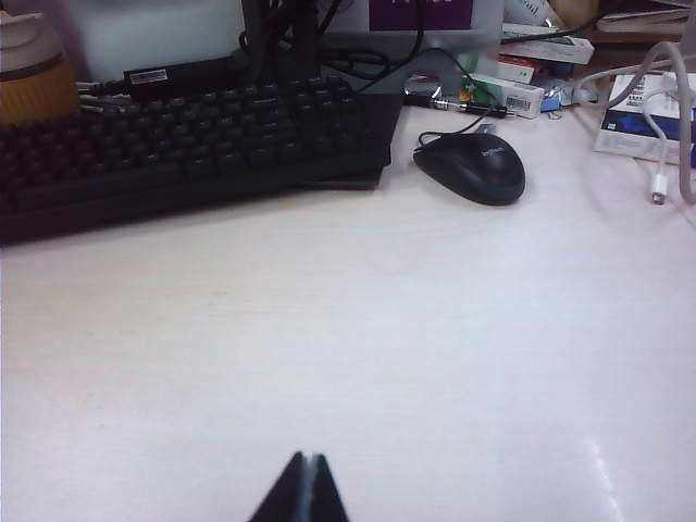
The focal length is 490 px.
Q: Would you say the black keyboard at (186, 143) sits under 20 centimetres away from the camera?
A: no
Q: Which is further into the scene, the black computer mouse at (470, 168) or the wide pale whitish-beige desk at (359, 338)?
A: black computer mouse
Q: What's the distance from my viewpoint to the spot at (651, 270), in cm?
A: 32.4
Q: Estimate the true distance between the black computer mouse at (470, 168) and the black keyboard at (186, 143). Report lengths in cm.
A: 23.0
